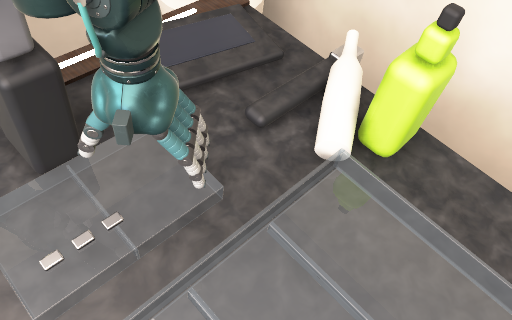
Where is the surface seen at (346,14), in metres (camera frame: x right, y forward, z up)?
(0.359, 1.658, 0.577)

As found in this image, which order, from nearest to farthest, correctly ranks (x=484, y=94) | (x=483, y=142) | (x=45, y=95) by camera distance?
(x=45, y=95) < (x=484, y=94) < (x=483, y=142)

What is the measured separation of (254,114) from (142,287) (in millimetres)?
394

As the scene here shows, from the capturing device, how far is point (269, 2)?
1.940 m

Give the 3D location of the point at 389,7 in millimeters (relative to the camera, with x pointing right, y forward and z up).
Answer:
(481, 1505, 549)

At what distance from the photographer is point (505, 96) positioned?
4.472 ft

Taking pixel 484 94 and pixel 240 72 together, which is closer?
pixel 240 72

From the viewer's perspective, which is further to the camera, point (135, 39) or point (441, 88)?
point (441, 88)

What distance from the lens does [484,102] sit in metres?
1.426

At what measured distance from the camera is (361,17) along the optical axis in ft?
5.294

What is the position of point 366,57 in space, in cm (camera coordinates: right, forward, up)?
(44.8, 169.3, 41.5)

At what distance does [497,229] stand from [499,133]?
2.609 ft

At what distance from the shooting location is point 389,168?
844mm

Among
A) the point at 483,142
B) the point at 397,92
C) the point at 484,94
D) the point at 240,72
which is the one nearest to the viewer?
the point at 397,92

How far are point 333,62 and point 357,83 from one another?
13.2 centimetres

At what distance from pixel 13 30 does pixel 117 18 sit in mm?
320

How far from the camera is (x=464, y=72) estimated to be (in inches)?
56.04

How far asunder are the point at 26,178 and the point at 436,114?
1400 millimetres

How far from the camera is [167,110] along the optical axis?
0.447 metres

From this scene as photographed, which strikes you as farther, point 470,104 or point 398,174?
point 470,104

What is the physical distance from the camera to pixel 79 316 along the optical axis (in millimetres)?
609

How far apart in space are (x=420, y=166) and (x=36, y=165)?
725mm

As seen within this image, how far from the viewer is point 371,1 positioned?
154.6cm
